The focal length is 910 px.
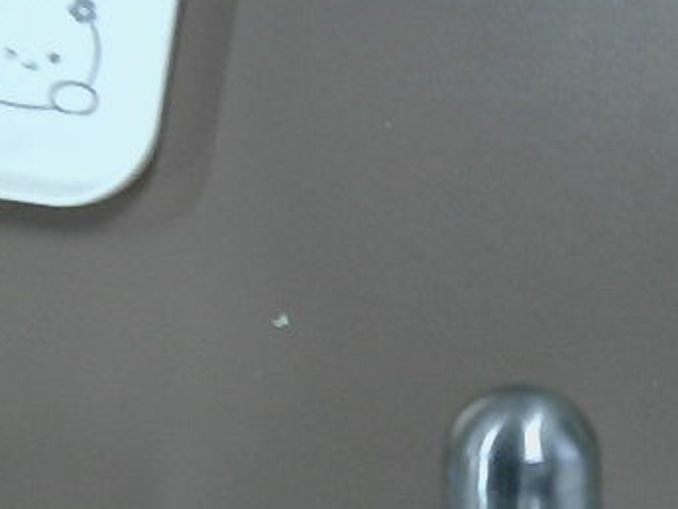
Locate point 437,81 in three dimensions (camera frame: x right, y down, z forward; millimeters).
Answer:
(36, -62, 329)

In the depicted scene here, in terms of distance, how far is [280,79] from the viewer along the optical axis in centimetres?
34.0

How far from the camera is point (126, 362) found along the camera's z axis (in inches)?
13.41

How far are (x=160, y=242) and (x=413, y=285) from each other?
95 mm

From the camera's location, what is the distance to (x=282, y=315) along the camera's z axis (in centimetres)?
33.1

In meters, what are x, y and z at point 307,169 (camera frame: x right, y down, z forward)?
(-0.011, -0.031, 0.335)

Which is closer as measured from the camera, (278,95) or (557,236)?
(557,236)

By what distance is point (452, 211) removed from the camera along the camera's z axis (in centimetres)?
32.2

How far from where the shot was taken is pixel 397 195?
327 mm

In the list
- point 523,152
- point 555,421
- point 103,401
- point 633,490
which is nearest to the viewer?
point 555,421

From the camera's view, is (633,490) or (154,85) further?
(154,85)

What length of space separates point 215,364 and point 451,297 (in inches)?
3.49

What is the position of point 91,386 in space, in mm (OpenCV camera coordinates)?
(-90, 48, 343)

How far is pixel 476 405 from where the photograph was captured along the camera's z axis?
161 millimetres

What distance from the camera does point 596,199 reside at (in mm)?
313

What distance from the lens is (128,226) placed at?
1.135ft

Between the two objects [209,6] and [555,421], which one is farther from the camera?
[209,6]

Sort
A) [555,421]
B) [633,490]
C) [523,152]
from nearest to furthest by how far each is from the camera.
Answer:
[555,421] → [633,490] → [523,152]

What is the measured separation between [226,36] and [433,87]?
0.261 ft

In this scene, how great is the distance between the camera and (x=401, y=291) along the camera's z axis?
32.3 cm

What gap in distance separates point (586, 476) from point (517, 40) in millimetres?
208

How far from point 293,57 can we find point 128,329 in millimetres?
116

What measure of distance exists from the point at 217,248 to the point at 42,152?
7.6 centimetres
